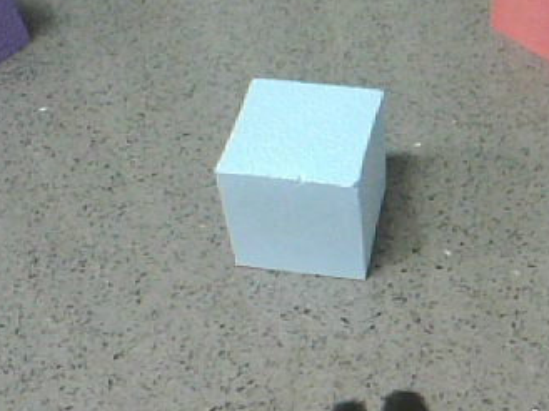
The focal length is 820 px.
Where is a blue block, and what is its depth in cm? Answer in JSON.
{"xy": [301, 169], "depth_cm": 32.6}
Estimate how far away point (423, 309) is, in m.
0.353
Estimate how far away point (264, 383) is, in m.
0.333
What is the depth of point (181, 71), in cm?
46.8
